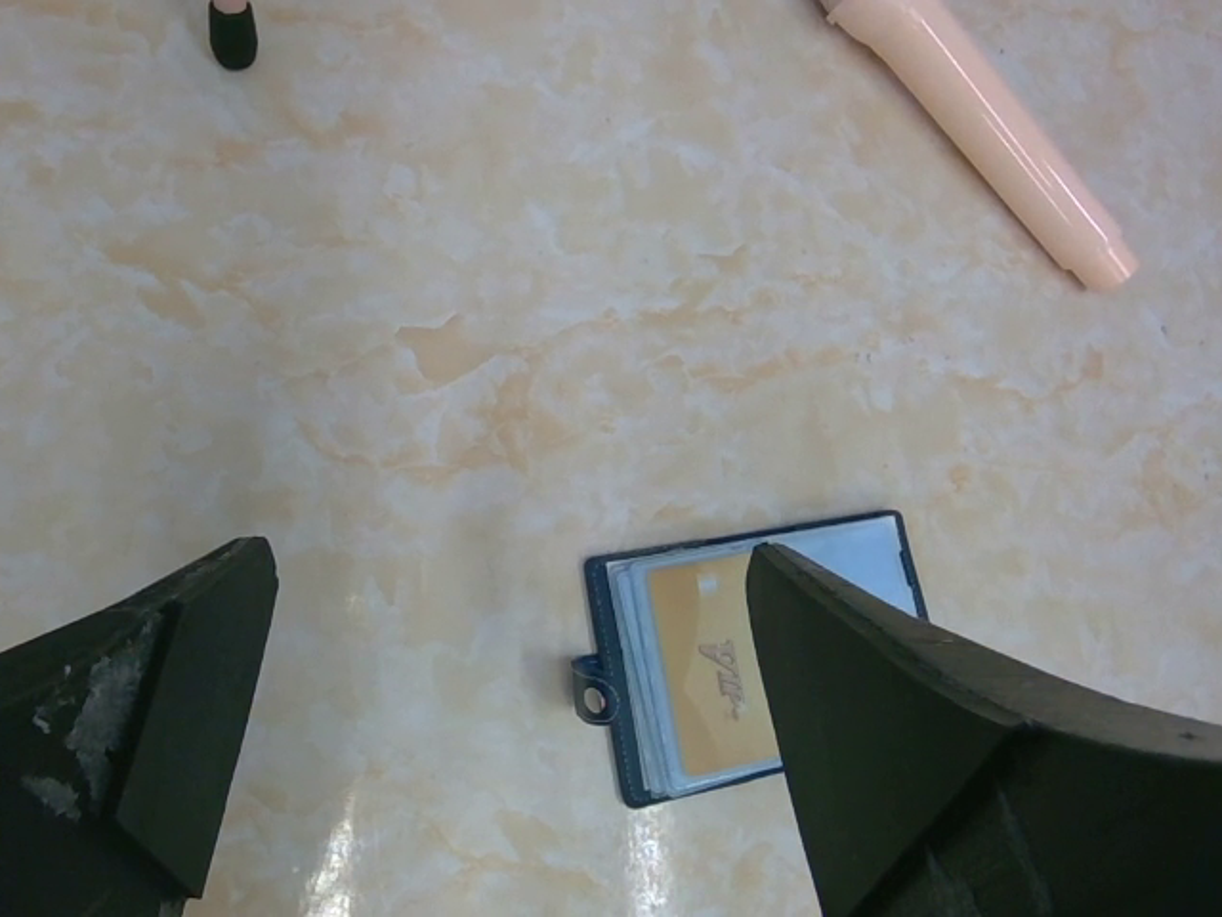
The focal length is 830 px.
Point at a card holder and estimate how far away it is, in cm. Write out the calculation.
Position in the image: (684, 753)
Opposite edges: (729, 536), (769, 773)
Size in pixels = √((769 − 729)² + (773 − 536)²) = 240 px
Real size ≈ 10.0 cm
Distance from the camera = focal length × real size / size in pixels = 830 × 10.0 / 240 = 34.6 cm
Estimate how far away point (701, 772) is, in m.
0.336
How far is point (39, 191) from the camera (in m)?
0.331
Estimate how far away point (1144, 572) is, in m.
0.420
